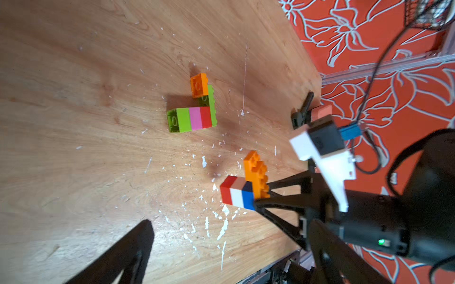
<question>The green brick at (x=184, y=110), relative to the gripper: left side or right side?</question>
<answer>Left, that's it.</answer>
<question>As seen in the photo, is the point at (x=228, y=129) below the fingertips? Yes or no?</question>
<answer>No.</answer>
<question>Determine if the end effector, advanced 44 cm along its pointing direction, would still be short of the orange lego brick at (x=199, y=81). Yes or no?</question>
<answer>no</answer>
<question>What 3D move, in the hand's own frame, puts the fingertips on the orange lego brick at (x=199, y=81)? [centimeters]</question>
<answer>The gripper should go 4.8 cm left, 4.8 cm up and 20.2 cm forward.</answer>
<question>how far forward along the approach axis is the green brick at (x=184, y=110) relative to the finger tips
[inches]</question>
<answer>Approx. 6.0 in.</answer>
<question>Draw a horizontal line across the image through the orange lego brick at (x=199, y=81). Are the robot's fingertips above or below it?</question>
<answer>In the image, the robot's fingertips are below the orange lego brick at (x=199, y=81).</answer>
